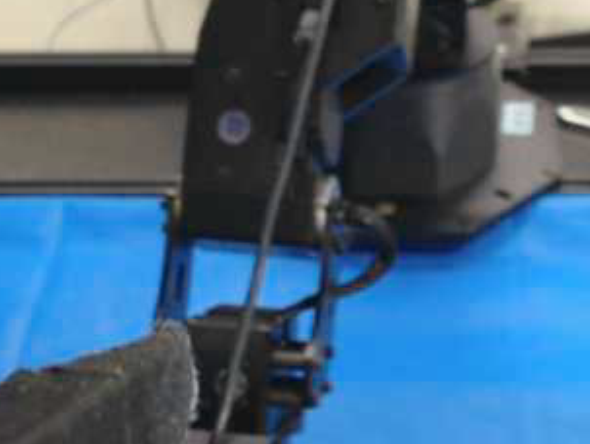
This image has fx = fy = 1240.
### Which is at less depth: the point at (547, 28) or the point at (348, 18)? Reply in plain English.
The closer one is the point at (348, 18).

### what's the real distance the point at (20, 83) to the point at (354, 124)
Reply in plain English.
They're about 307 mm apart.

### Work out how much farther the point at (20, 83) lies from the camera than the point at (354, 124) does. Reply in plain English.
I'd say 200 mm.

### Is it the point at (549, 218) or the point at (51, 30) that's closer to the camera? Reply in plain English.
Closer: the point at (549, 218)

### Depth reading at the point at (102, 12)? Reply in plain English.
The depth is 2689 mm.

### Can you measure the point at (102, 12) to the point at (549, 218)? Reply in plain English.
Roughly 2079 mm in a straight line.

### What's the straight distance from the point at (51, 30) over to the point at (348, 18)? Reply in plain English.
I'd say 2311 mm.

